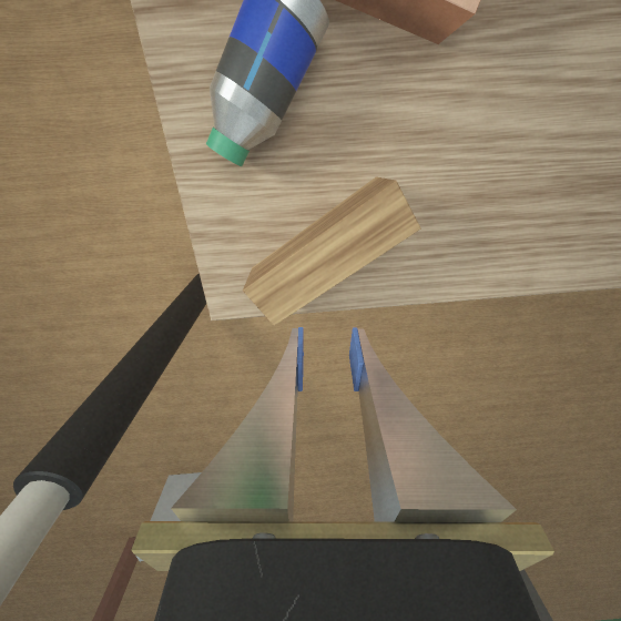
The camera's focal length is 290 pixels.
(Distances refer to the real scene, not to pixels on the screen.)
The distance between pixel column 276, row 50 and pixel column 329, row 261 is 13.9 cm.
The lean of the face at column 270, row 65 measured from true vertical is 73 deg.
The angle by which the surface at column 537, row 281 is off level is 0 deg.
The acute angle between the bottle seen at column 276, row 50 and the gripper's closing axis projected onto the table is 58 deg.
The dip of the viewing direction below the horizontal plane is 63 deg.
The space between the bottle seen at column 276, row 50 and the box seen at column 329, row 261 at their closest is 7.4 cm.
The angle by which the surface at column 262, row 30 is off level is 10 deg.
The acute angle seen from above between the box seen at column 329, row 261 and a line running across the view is 35 deg.
